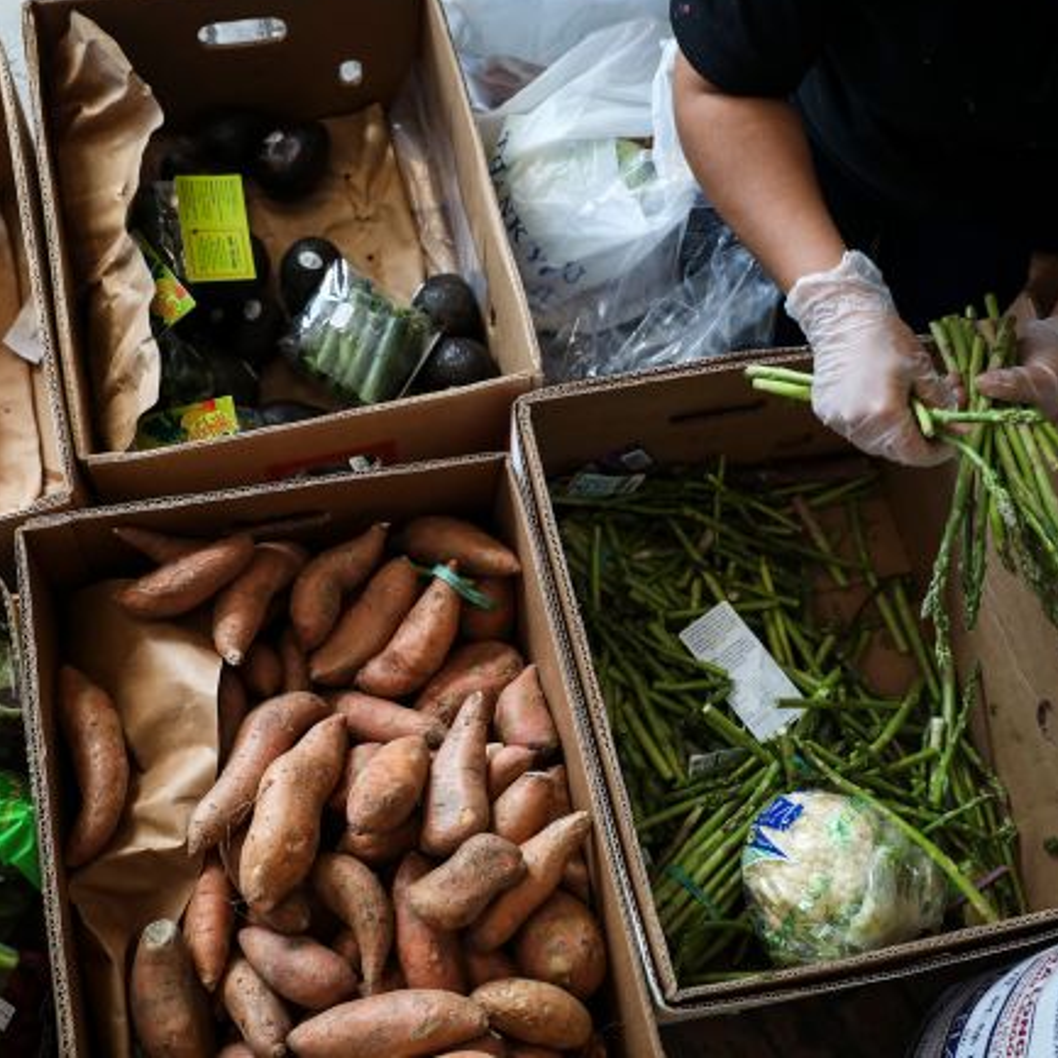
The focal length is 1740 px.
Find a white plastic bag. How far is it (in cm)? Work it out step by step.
Pixel: (592, 172)
Endpoints: (565, 323), (612, 28)
Size in pixels = √((612 − 565)² + (323 − 28)²) = 299 px
Physical size ≈ 30.3 cm
Depth = focal length × physical size / size in pixels = 1740 × 30.3 / 299 = 176.3 cm
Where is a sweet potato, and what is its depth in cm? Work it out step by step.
Pixel: (91, 763)
Endpoints: (81, 673), (98, 853)
Size in pixels = √((98 − 81)² + (853 − 673)²) = 181 px
Physical size ≈ 14.3 cm
Depth = focal length × physical size / size in pixels = 1740 × 14.3 / 181 = 137.5 cm
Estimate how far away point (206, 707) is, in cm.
142.2
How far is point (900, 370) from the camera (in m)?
1.342
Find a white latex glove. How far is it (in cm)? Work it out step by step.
Pixel: (866, 362)
Endpoints: (824, 272), (915, 465)
Size in pixels = √((915 − 824)² + (465 − 272)²) = 213 px
Physical size ≈ 16.6 cm
Depth = focal length × physical size / size in pixels = 1740 × 16.6 / 213 = 135.6 cm
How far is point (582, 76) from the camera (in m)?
1.801
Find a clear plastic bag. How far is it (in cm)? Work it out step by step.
Pixel: (360, 338)
Endpoints: (306, 304), (414, 375)
Size in pixels = √((414 − 306)² + (375 − 304)²) = 129 px
Physical size ≈ 12.2 cm
Depth = focal length × physical size / size in pixels = 1740 × 12.2 / 129 = 164.6 cm
